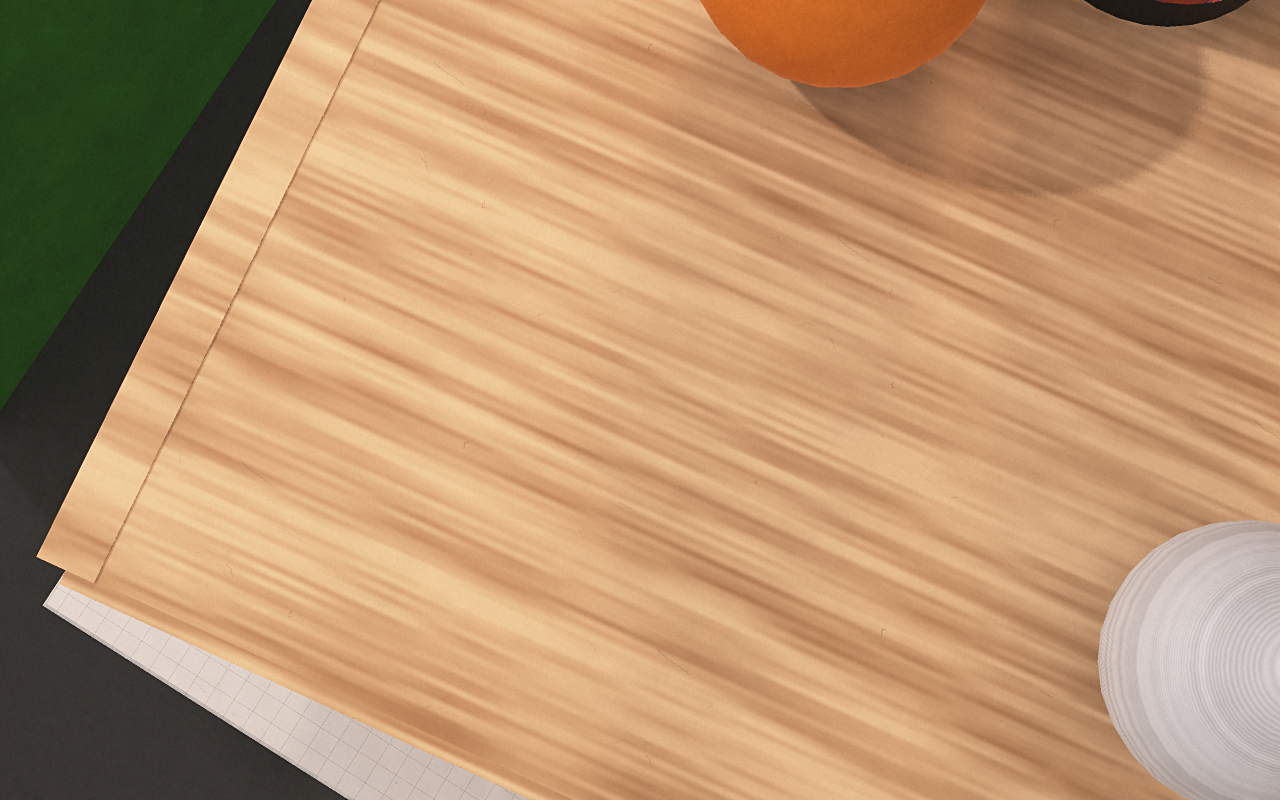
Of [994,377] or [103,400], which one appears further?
[103,400]

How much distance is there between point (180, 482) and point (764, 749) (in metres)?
0.15

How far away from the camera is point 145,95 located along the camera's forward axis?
53.40 inches

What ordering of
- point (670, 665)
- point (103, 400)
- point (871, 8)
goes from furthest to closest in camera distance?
point (103, 400) → point (670, 665) → point (871, 8)

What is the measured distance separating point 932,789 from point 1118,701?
0.05 m

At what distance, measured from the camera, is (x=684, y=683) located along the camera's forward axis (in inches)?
15.14

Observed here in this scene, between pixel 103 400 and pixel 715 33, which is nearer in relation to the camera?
pixel 715 33

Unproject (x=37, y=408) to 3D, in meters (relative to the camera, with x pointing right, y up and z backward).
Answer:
(-0.519, -0.007, -1.440)

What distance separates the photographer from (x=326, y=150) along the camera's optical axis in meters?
0.40

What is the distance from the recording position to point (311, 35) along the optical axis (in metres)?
0.41

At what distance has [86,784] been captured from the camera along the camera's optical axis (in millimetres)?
1397

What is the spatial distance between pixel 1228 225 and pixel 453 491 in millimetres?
195

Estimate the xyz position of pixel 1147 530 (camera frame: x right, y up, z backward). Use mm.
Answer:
(118, -30, -390)

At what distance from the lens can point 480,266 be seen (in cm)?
39.8

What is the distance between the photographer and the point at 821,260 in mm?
398

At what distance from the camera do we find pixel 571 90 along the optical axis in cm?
40.4

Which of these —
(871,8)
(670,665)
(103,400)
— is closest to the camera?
(871,8)

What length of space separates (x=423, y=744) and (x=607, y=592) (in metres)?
0.05

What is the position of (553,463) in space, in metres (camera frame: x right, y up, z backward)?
(-0.020, -0.015, -0.391)

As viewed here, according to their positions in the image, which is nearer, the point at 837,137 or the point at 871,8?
the point at 871,8

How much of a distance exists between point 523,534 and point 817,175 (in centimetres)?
11.1

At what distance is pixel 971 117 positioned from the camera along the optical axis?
403mm

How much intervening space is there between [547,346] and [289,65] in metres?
0.09
